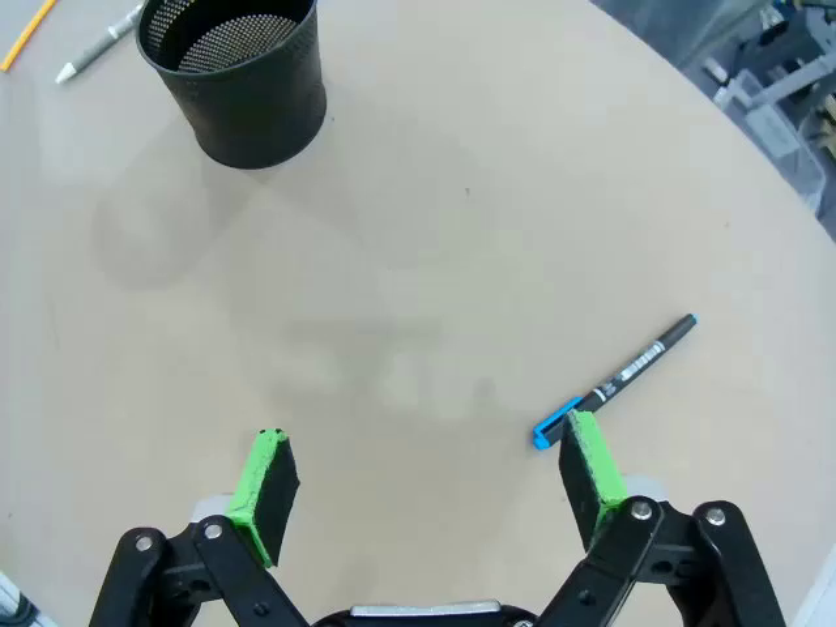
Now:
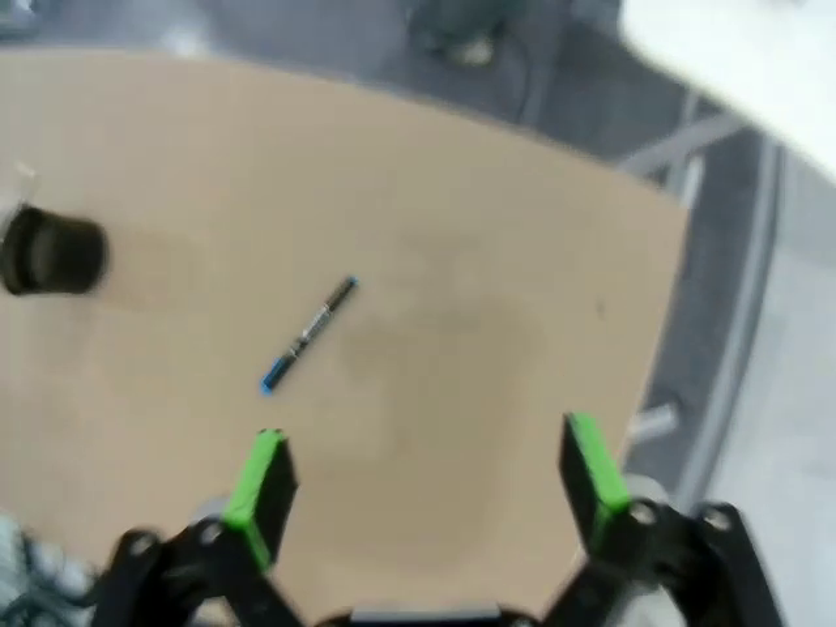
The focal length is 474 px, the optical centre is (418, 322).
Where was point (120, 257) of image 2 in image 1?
[347, 139]
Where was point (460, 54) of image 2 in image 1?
hidden
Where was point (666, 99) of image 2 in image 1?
hidden
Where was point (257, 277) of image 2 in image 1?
[576, 264]
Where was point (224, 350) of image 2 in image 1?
[492, 355]
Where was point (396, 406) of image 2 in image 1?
[684, 502]
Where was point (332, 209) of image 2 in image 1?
[678, 220]
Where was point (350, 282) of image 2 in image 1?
[689, 320]
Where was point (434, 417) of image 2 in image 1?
hidden
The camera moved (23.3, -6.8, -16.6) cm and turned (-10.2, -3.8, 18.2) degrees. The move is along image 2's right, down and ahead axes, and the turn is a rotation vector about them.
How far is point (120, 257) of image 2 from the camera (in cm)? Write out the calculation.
In image 1: (347, 139)
Lens distortion: too large to triangulate
Depth by eye: about 40.3 cm
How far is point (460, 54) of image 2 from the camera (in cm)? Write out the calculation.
In image 1: hidden, so can't triangulate
Depth by eye: about 123.6 cm
